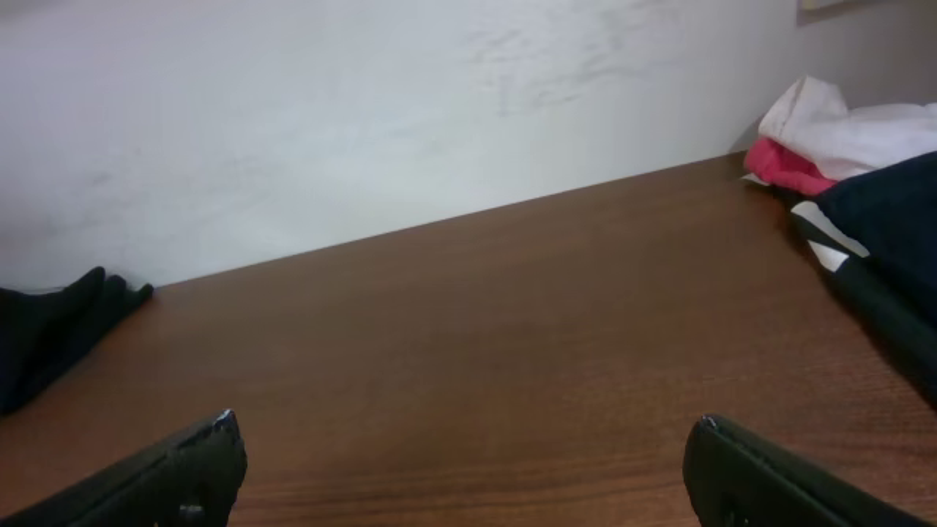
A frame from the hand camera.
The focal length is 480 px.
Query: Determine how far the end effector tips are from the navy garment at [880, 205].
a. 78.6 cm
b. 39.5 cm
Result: b
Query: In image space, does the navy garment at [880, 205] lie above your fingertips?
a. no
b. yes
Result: b
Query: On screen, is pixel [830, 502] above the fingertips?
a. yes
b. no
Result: b
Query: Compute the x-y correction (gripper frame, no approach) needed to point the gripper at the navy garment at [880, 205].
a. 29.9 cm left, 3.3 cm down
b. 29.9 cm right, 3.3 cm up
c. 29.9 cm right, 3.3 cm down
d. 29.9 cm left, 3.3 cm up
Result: c
